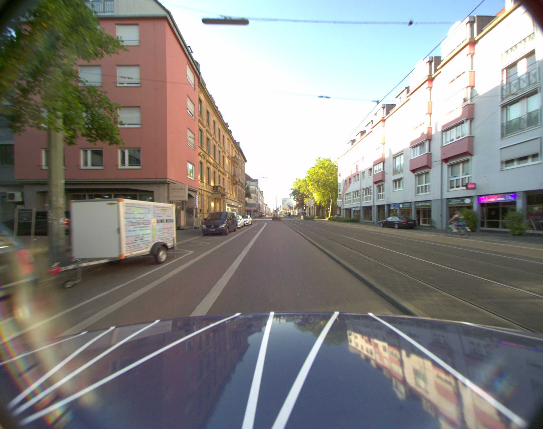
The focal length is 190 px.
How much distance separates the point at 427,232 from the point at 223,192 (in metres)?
25.4

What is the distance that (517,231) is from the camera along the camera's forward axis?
1284cm

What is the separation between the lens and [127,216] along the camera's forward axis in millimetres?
5171

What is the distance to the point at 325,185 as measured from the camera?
56362 millimetres

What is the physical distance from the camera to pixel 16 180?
45.4ft

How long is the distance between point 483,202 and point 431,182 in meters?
5.41

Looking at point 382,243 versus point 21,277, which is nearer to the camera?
point 21,277

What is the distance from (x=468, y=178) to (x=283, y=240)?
56.9 feet

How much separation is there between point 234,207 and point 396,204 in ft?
91.9

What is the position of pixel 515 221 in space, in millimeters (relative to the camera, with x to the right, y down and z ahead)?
(16313, 327, 12830)

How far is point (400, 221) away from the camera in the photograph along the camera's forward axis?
25.6 meters

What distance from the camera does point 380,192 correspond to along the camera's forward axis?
31583 mm

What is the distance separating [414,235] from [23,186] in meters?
34.9

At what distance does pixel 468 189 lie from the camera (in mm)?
16437

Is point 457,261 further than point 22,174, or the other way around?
point 22,174

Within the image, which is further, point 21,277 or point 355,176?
point 355,176

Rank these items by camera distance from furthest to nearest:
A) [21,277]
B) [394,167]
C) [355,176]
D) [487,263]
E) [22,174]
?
[355,176] → [394,167] → [22,174] → [487,263] → [21,277]

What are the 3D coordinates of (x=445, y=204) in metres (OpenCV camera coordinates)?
(16.86, -1.16, 18.54)

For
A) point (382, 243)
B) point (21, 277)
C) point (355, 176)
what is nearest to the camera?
point (21, 277)

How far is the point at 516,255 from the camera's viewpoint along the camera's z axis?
9.58 meters

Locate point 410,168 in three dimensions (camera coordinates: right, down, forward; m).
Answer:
(16.91, -5.93, 23.39)

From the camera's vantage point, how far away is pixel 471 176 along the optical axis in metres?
16.1

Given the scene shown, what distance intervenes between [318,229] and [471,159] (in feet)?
48.6
